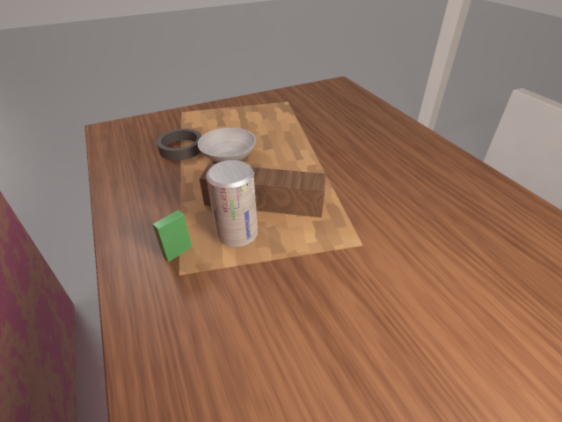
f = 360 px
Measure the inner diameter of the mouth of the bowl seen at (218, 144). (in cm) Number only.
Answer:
11.3
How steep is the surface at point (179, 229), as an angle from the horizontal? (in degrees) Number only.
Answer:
90
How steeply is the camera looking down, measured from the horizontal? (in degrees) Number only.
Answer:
41
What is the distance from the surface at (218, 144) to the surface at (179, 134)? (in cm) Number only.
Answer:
10.5
